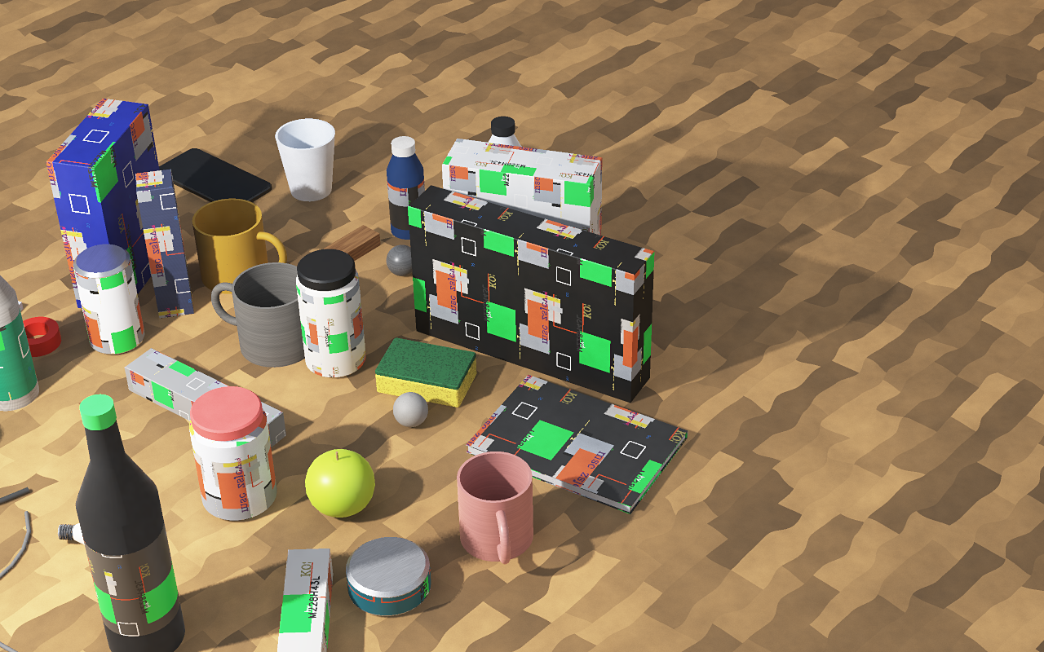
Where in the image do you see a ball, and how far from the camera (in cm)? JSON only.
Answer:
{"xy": [410, 409], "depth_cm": 195.8}

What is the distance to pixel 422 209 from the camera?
78.98 inches

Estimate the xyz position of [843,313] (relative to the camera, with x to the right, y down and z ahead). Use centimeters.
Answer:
(39.4, -1.5, 213.8)

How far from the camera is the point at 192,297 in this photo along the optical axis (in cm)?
217.4

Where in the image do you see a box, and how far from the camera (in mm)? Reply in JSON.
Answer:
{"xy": [164, 243], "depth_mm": 2088}

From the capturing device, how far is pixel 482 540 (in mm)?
1799

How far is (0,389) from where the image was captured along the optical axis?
78.71 inches

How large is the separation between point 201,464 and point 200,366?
0.895ft

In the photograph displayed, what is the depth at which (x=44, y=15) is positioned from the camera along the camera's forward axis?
9.155 ft

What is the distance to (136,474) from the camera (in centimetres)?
160.6

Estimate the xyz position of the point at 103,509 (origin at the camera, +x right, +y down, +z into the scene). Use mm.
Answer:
(-382, 168, 1594)

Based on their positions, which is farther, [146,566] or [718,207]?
[718,207]

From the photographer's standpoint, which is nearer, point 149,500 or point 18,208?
point 149,500

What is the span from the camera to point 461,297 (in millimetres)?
2051

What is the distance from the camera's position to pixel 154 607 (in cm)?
167.4

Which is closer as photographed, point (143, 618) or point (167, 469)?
point (143, 618)

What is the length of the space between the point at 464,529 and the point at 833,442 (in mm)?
438

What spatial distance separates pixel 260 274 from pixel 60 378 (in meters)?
0.26

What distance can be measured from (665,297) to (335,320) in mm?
428
